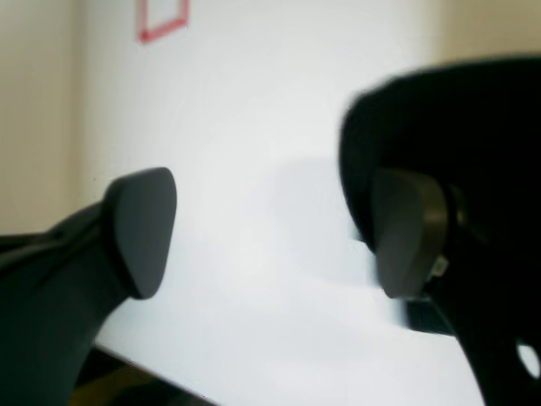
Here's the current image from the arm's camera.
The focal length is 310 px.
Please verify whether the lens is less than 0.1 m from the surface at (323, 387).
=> no
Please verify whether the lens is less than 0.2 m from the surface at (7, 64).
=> no
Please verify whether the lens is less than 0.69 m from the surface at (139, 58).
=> yes
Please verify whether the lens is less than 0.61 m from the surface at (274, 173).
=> yes
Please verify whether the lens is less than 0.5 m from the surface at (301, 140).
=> yes
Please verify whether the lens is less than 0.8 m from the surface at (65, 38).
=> yes
